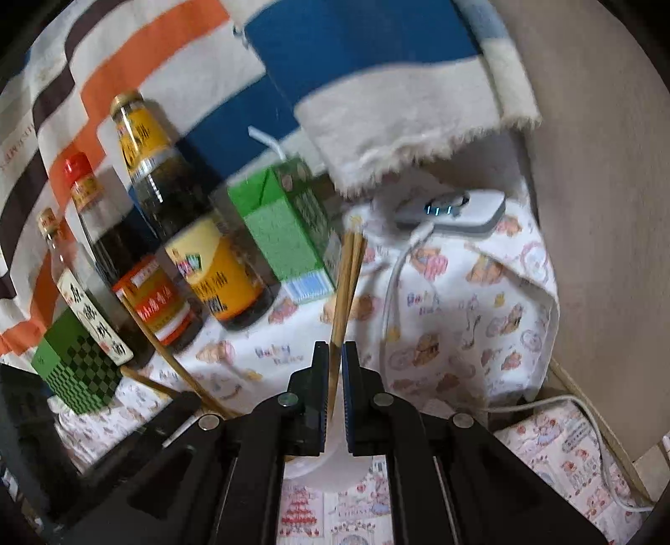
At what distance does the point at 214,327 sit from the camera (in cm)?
24.7

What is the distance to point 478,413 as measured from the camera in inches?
9.52

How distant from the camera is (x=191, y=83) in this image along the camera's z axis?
14.7 centimetres

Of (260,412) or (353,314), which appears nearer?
(260,412)

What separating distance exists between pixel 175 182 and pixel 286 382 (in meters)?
0.195

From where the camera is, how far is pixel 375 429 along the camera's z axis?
0.230 ft

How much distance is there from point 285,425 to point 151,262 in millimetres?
235

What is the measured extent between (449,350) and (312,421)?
19.1 cm

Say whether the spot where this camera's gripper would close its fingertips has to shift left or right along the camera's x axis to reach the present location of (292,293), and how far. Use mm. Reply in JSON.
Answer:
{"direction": "left", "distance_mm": 36}

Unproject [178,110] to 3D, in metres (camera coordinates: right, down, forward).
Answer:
(-0.139, -0.152, 0.156)

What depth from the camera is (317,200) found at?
0.692 ft

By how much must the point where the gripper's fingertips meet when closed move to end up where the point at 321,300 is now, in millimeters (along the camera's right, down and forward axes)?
(-12, -23, 69)

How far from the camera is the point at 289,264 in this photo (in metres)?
0.190

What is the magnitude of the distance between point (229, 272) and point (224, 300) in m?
0.024

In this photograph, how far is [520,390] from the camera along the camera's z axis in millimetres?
260

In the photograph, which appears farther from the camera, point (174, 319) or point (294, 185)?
point (174, 319)

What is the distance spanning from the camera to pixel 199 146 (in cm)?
18.3

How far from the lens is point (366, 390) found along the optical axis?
88 mm

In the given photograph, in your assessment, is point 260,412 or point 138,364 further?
point 138,364

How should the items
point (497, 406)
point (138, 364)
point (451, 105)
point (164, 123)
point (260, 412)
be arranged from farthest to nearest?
1. point (497, 406)
2. point (138, 364)
3. point (164, 123)
4. point (451, 105)
5. point (260, 412)

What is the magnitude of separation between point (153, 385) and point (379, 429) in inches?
7.13

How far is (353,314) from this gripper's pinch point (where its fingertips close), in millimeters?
67

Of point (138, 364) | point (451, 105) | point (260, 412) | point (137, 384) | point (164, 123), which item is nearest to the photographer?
point (260, 412)

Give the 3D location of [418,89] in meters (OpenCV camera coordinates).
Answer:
(0.042, -0.098, 0.098)

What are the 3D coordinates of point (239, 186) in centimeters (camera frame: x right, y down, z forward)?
(-6.7, -6.6, 16.1)

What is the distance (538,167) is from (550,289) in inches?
3.79

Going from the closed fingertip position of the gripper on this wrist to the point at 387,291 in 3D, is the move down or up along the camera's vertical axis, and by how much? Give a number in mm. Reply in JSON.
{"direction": "up", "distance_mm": 30}
